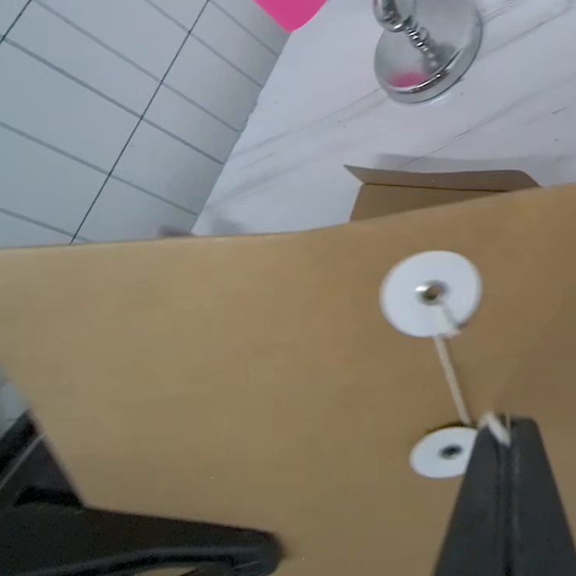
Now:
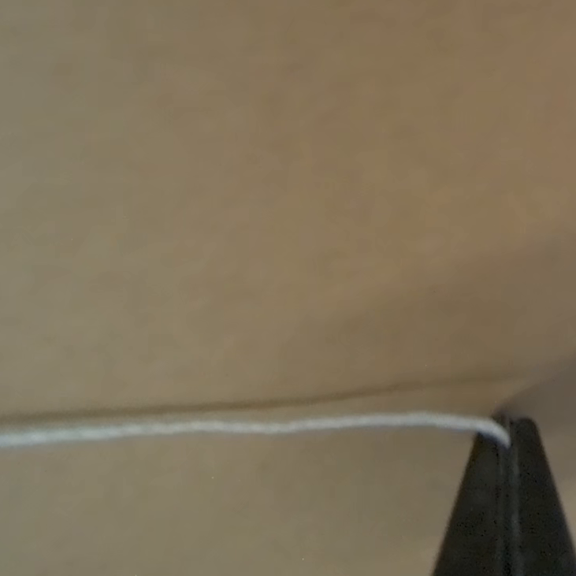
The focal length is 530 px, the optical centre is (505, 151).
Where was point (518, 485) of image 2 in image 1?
on the gripper
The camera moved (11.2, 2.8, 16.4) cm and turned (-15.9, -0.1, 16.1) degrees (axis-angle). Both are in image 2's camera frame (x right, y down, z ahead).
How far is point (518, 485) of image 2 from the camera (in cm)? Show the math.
Same point in image 1: it moves with the camera, so can't triangulate
Depth ~ 7.7 cm
